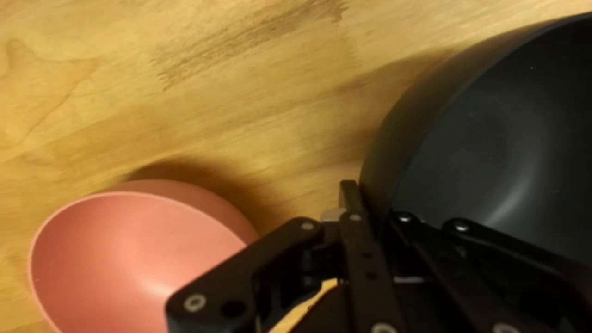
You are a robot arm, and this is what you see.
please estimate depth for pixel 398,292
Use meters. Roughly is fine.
0.09m from the camera.
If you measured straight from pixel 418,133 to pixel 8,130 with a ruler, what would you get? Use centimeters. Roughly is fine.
About 30cm apart.
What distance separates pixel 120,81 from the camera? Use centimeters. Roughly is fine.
24cm from the camera.
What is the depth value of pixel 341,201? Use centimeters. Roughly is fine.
About 16cm from the camera.
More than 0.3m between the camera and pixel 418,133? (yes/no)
no
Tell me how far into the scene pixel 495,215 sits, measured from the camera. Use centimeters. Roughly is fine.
20cm.
